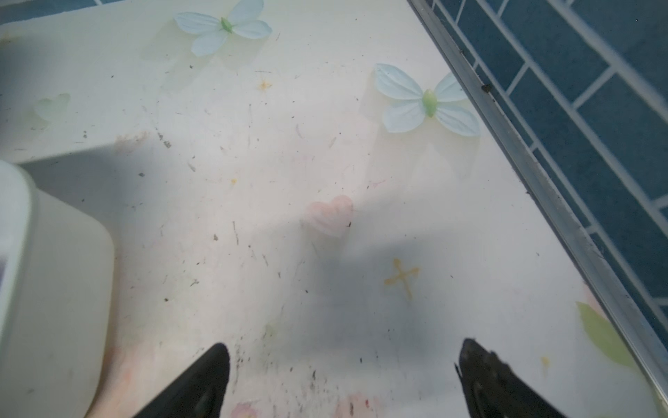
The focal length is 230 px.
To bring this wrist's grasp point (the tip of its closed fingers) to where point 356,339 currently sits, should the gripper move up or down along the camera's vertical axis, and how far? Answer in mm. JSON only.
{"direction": "down", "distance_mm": 24}

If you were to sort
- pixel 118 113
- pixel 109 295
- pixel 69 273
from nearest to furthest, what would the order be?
1. pixel 69 273
2. pixel 109 295
3. pixel 118 113

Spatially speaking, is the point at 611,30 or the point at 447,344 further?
the point at 611,30

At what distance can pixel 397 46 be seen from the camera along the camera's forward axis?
0.26 metres

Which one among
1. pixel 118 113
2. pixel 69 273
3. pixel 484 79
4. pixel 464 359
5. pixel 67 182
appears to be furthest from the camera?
pixel 484 79

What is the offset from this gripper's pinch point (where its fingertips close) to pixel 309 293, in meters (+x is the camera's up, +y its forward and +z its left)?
(0.001, 0.070, 0.020)

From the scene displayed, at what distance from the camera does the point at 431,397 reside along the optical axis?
0.14 metres

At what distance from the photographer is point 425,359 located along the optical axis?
152 mm

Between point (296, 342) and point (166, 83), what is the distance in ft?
0.89

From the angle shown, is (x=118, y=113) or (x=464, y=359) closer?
(x=464, y=359)

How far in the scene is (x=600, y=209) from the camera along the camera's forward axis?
0.670 feet

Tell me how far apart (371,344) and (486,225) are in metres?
0.12

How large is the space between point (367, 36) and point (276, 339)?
0.987 feet

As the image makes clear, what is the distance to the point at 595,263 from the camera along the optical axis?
0.589 feet

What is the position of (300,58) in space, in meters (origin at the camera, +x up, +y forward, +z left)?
(0.164, 0.257, 0.042)

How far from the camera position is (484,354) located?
0.262 ft

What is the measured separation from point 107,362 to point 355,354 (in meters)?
0.16

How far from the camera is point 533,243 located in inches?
7.13

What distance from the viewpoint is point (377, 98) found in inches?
9.24

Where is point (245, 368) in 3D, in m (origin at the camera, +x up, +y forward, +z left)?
(-0.088, 0.148, 0.059)

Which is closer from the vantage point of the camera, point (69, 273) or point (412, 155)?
point (69, 273)

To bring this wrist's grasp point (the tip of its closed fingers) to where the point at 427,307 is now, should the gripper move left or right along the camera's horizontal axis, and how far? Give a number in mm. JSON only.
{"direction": "right", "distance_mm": 62}

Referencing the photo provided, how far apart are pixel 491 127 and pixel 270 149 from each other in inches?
8.16

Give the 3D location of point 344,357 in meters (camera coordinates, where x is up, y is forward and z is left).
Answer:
(-0.083, 0.152, -0.003)

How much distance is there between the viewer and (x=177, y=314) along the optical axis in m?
0.16

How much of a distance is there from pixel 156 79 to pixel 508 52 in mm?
377

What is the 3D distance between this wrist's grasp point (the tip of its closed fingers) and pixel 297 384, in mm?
73
